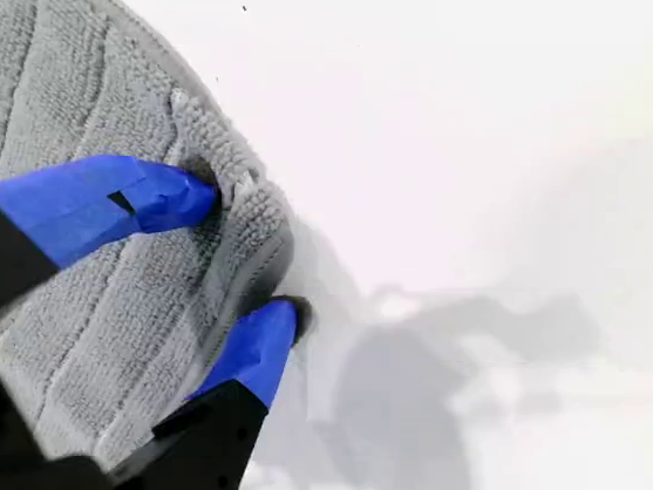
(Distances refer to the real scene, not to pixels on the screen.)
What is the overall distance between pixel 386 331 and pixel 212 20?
92mm

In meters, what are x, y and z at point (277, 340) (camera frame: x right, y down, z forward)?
(-0.012, 0.023, 0.128)

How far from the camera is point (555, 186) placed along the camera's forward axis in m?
0.11

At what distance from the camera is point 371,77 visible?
0.410 ft

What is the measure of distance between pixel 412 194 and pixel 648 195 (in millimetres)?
49

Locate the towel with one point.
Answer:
(66, 109)

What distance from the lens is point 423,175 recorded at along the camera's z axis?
125 mm

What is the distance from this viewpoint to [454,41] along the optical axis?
0.12m

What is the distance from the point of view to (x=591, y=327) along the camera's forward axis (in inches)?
4.65

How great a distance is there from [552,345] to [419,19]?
80 millimetres

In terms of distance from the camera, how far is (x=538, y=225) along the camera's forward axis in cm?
11.8

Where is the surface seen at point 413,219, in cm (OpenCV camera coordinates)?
(2.1, -0.6, 12.9)

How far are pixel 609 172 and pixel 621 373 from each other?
45mm

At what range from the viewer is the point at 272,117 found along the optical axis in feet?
0.45

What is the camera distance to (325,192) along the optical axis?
0.14 meters
